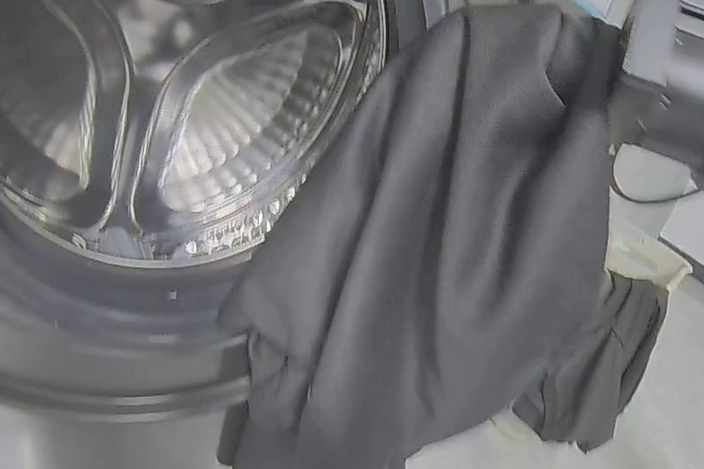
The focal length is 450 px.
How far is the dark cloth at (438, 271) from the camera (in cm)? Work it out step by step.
Real span ≈ 15.4 cm
Opposite edges: (307, 180), (554, 353)
Span in the image = √((554 - 307)² + (353 - 180)²) = 302 px
Distance from the camera = focal length · real span / span in the image = 450 · 15.4 / 302 = 22.9 cm
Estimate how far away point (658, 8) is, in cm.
13.4
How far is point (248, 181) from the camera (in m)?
0.573
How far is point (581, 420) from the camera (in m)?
0.612
